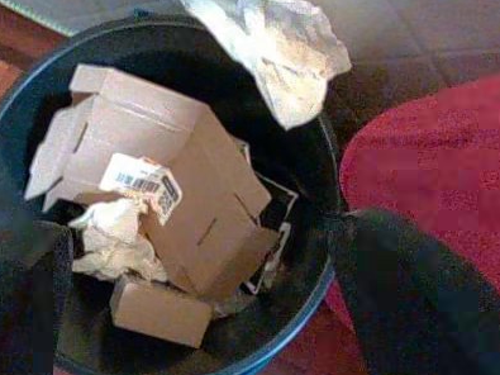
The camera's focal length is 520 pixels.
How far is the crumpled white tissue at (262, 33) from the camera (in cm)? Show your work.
Actual size ≈ 6.6 cm
Opposite edges: (233, 58), (302, 0)
Apparent size = √((302 - 233)² + (58 - 0)²) = 90 px
Depth = focal length · actual size / apparent size = 520 · 6.6 / 90 = 38.1 cm
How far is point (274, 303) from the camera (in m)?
0.486
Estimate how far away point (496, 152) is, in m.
0.173
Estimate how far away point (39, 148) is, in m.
0.436
